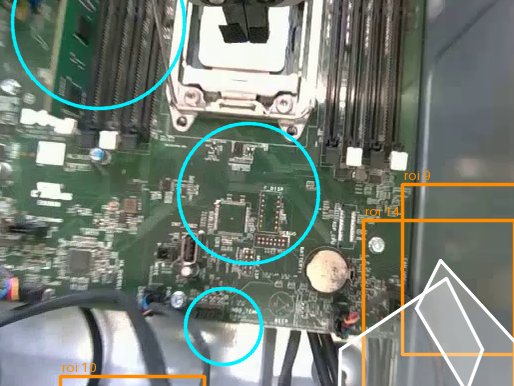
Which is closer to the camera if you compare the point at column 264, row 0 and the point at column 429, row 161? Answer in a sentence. Checking the point at column 264, row 0 against the point at column 429, row 161, the one with less depth is the point at column 264, row 0.
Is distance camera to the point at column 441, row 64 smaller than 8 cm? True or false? False.
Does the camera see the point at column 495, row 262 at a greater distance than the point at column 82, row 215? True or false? False.
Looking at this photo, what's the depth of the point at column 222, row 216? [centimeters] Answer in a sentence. The depth of the point at column 222, row 216 is 20.4 cm.
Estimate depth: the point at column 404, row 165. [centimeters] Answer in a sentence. Seen from the camera, the point at column 404, row 165 lies at a depth of 19.7 cm.
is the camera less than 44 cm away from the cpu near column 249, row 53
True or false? True.
